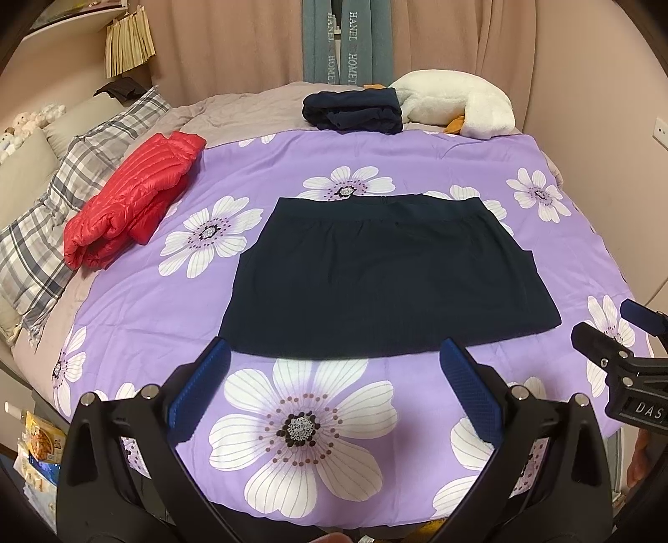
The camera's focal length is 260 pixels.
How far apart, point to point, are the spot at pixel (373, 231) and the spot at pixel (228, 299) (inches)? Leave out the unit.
11.2

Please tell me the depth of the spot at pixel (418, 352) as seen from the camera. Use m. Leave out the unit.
0.323

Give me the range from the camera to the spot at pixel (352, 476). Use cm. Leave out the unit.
22.5

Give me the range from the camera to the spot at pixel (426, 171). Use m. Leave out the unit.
0.650

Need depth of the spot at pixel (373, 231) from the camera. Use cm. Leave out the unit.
45.6

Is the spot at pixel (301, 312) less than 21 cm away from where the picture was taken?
No.

